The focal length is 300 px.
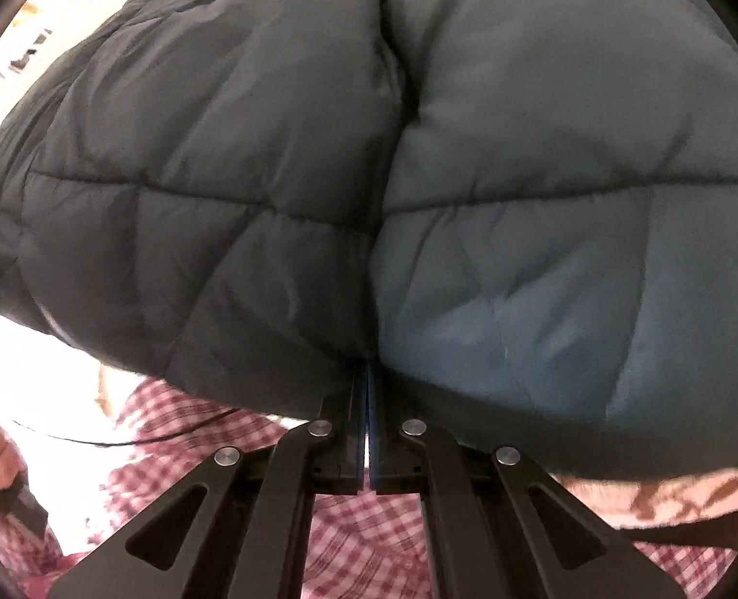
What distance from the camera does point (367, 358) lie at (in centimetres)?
11.4

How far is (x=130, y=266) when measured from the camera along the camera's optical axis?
93 mm

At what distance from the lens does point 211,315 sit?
0.10m

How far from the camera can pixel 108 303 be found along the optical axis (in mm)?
90

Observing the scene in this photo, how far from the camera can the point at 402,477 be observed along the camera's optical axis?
6.1cm

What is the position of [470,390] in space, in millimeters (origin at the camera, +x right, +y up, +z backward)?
(32, -28, -87)

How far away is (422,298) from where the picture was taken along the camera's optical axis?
0.314 feet

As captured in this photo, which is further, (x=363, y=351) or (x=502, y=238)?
(x=363, y=351)

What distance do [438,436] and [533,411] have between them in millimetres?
32

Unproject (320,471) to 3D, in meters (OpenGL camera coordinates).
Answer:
(-0.012, -0.042, -0.064)

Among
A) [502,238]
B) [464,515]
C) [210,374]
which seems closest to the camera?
[464,515]

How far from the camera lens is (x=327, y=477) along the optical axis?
0.200 feet

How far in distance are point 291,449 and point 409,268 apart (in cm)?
6.6

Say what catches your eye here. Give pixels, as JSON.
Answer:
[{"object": "jacket", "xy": [466, 198]}]

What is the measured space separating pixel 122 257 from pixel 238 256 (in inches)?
2.18

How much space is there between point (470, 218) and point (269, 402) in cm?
10.0

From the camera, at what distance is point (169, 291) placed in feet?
0.31

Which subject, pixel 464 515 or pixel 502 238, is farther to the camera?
pixel 502 238
